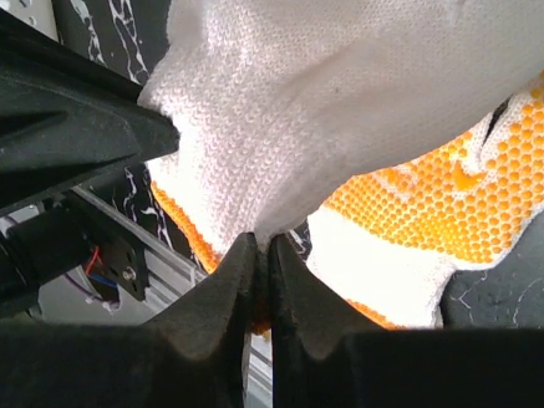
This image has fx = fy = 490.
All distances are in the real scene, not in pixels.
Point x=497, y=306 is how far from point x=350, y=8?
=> Around 138 millimeters, point to point.
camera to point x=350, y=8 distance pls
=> Around 148 millimeters.
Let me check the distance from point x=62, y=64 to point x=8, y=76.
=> approx 19 millimeters
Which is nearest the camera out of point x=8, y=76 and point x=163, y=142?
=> Point x=8, y=76 is nearer the lens.
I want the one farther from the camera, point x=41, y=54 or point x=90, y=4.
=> The more distant is point x=90, y=4.
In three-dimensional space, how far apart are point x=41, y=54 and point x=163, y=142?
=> Best guess: 46 millimeters.
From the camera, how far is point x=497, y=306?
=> Depth: 206 millimeters.
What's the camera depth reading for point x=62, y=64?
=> I'd say 152 millimeters.
